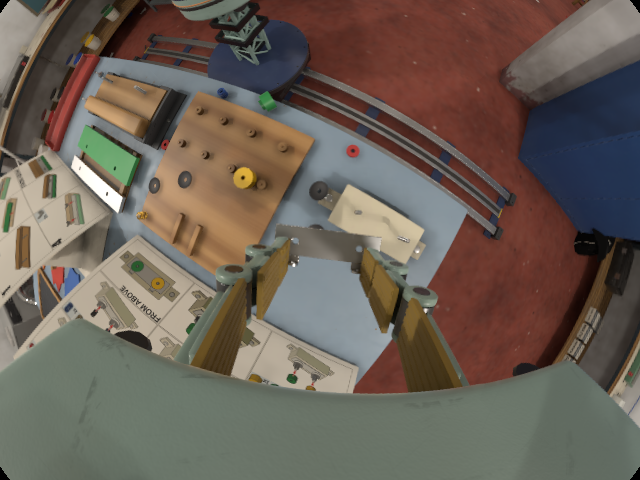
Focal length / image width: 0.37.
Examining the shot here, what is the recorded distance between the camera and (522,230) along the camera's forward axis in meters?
1.093

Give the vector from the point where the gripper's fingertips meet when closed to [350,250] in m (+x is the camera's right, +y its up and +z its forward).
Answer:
(0.024, 0.014, 0.021)

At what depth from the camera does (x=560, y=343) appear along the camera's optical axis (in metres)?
1.160

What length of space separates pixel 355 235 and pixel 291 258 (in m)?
0.064

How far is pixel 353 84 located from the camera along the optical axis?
41.74 inches

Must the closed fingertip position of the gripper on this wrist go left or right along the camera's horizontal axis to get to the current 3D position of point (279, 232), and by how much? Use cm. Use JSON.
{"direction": "left", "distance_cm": 4.2}

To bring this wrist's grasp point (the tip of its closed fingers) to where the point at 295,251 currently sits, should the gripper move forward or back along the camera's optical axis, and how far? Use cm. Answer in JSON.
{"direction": "forward", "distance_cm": 2.3}

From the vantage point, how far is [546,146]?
2.574 feet

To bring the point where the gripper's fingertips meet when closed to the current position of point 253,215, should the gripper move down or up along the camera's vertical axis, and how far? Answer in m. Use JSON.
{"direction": "up", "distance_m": 0.056}

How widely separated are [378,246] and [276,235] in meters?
0.097

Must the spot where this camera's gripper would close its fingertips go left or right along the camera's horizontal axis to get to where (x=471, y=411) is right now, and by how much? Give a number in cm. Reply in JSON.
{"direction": "right", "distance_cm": 1.7}

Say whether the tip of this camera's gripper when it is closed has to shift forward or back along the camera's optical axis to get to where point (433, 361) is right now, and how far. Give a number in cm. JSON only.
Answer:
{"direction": "back", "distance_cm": 12.6}

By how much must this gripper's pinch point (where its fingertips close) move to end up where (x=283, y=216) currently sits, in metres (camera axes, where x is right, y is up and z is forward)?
(-0.053, 0.054, 0.108)

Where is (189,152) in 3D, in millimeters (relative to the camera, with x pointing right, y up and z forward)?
(-192, 128, 294)

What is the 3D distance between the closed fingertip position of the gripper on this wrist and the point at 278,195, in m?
0.138

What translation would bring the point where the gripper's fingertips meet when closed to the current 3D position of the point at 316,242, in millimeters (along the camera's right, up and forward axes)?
(-8, 21, 20)

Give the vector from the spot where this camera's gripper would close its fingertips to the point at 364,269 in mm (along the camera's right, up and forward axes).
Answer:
(35, -3, 8)

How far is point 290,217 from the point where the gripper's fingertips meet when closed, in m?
0.127

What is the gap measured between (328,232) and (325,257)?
24 mm

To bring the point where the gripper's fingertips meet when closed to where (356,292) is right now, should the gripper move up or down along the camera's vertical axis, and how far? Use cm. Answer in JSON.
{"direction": "down", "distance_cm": 4.8}
